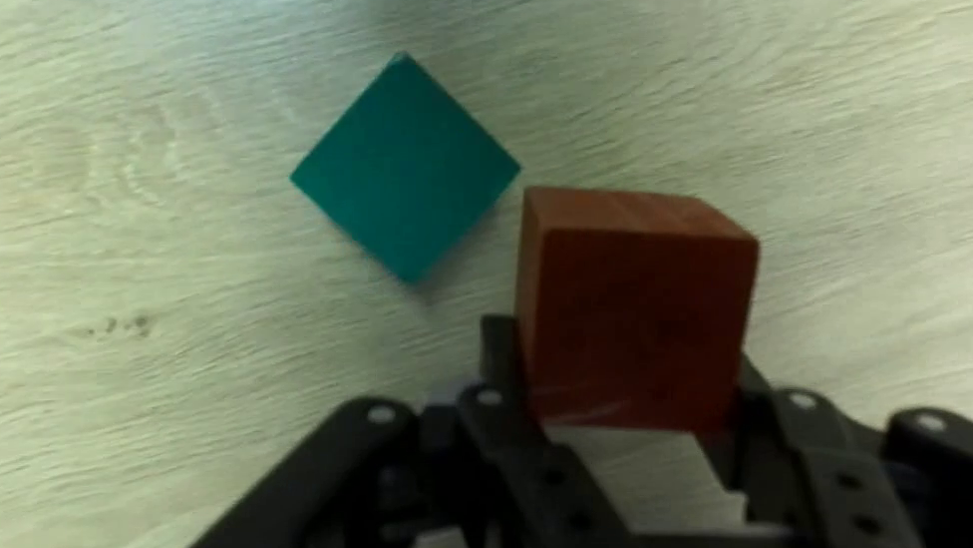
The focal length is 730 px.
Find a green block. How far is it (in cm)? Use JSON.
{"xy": [405, 173], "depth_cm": 21.9}
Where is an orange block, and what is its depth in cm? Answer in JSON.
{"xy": [635, 260], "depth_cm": 13.4}
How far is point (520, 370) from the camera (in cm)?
14.3
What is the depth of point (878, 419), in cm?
33.6
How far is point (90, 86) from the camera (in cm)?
24.8
